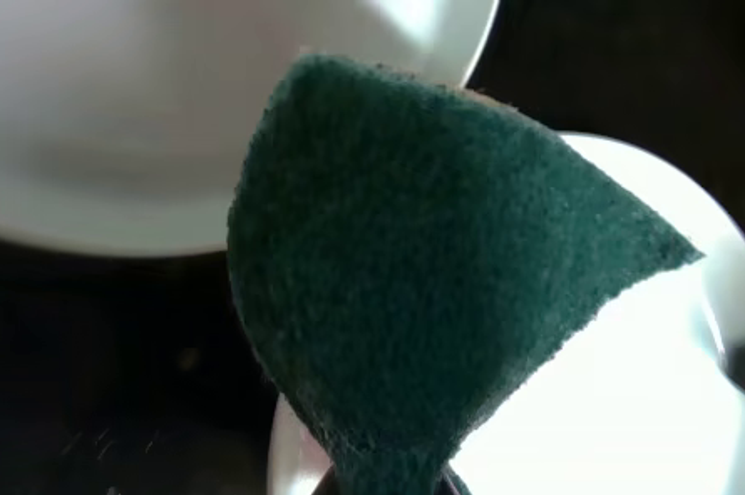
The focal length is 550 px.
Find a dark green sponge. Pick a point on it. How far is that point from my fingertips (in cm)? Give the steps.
Where the fingertips would meet: at (379, 494), depth: about 9.5 cm
Dark green sponge: at (437, 241), depth: about 7.1 cm
Forward = object depth - fingertip depth = 7.1 - 9.5 = -2.4 cm
Right of the fingertips: about 0.8 cm
Down from the fingertips: about -4.2 cm
Distance = sqrt(forward^2 + right^2 + down^2) = sqrt((-2.4)^2 + 0.8^2 + (-4.2)^2) = 4.9 cm
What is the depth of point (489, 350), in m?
0.07
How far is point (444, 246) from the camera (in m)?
0.07
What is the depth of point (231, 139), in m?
0.14
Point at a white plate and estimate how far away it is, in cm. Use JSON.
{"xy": [626, 462], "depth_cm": 19.4}
